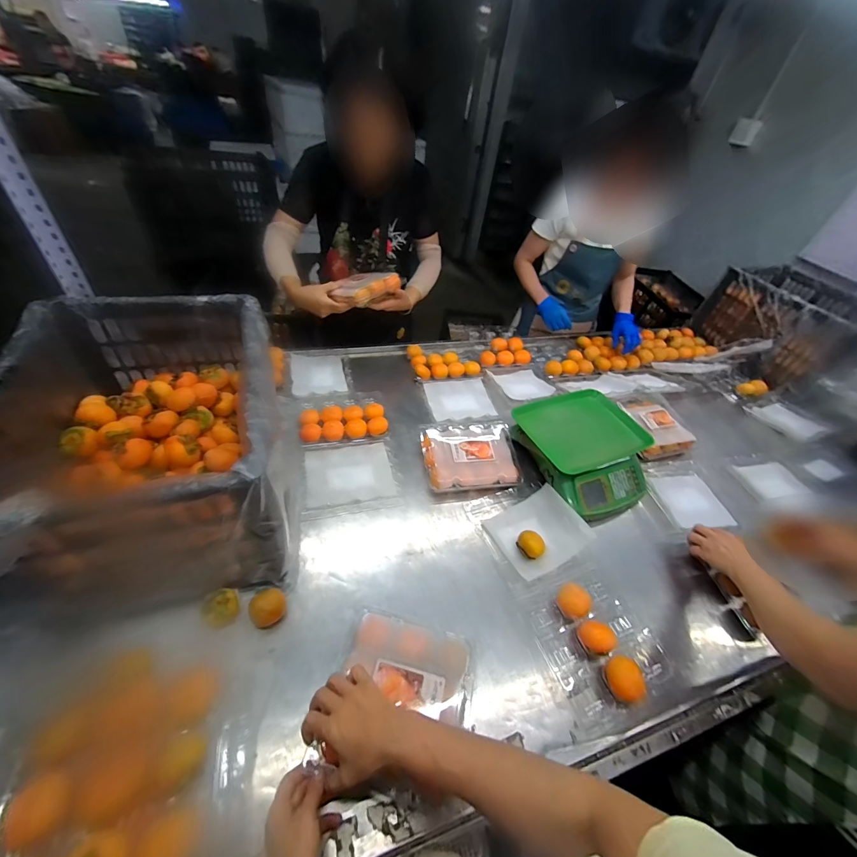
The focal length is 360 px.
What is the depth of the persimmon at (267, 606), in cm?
57.6
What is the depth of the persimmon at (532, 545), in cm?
72.4
